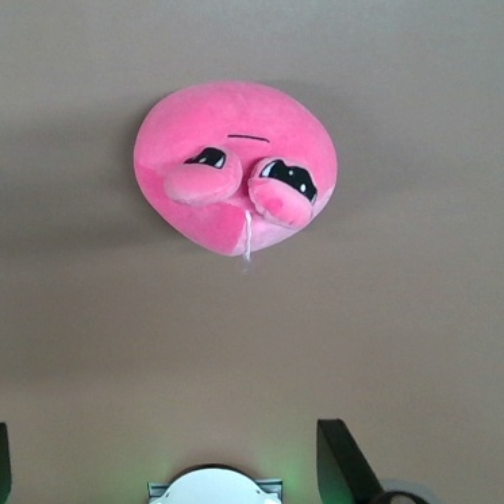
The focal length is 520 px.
The toy @ (235, 170) is located 25 cm from the end effector's fingertips.
